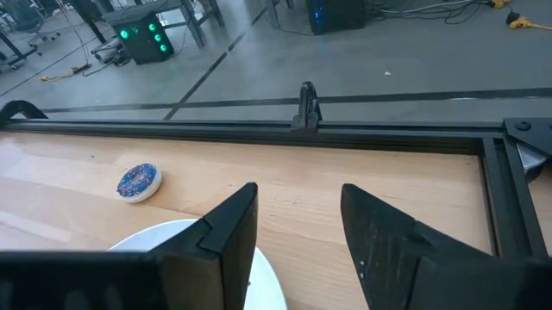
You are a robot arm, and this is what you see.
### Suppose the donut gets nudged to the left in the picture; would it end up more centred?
no

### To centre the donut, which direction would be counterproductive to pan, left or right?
right

